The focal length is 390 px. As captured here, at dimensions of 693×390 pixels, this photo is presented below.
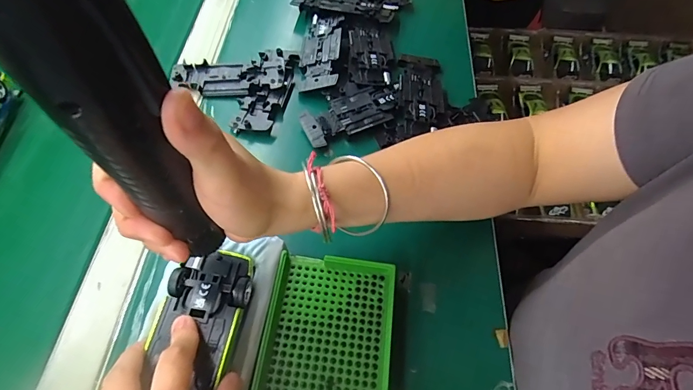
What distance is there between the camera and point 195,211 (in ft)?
0.66

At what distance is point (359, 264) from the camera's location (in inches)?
12.35

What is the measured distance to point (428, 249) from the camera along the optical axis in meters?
0.34

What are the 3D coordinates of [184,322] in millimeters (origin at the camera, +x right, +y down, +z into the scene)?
(-103, 81, 251)

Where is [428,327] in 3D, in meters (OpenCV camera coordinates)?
(0.065, 0.105, 0.314)

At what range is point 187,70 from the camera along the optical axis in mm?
440

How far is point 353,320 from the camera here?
0.30 metres

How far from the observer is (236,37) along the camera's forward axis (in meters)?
0.83

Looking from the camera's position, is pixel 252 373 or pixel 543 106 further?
pixel 543 106

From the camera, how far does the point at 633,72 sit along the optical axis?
76.8 centimetres

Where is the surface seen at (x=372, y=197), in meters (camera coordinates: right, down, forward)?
(0.017, 0.002, 0.262)

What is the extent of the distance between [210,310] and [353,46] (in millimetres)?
328

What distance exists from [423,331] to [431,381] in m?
0.04

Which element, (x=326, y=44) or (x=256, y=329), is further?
(x=326, y=44)

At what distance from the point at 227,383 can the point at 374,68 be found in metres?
0.34

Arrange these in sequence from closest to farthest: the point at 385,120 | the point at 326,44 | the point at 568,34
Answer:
the point at 385,120
the point at 326,44
the point at 568,34

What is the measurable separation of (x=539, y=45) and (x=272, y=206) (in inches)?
31.50

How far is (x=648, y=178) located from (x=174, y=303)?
0.32m

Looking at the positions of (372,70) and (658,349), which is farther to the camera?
(372,70)

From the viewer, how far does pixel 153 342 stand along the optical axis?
25.5 cm

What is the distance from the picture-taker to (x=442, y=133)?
1.018 feet

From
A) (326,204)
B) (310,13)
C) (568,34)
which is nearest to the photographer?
(326,204)

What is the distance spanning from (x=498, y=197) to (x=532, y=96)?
50.7 cm
